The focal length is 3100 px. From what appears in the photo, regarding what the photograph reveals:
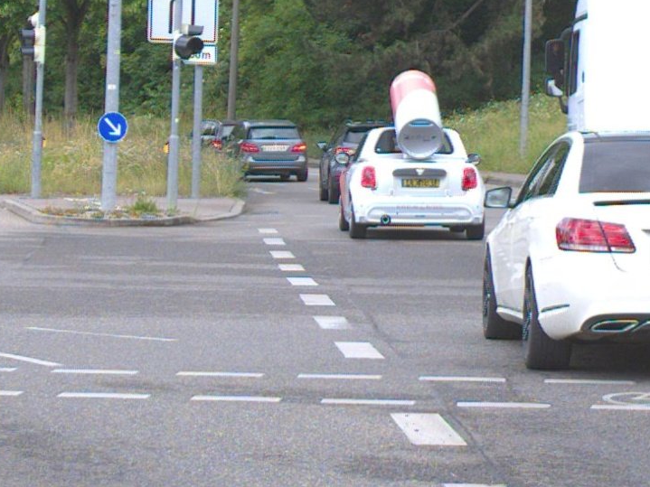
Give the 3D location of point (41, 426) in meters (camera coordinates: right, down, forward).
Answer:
(-1.34, 0.86, 14.61)

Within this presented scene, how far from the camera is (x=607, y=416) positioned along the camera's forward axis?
1564 cm

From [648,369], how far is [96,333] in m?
4.33

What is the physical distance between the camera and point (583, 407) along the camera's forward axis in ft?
53.4

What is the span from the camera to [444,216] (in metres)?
38.3

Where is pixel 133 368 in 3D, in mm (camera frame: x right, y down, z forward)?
(-1139, 737, 18393)

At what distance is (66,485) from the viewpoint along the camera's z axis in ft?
40.4

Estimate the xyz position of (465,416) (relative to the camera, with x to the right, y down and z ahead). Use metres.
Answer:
(0.70, 0.86, 15.62)

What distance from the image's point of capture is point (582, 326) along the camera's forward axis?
57.4 ft

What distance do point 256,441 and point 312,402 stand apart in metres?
2.15

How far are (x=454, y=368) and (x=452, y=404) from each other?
8.59 feet

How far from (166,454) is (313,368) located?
508 cm

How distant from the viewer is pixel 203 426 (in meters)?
14.9

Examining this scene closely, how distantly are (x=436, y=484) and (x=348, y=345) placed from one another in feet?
26.3

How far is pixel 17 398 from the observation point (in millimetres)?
16201

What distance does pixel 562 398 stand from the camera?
16.9m

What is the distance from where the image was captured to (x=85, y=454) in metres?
13.4
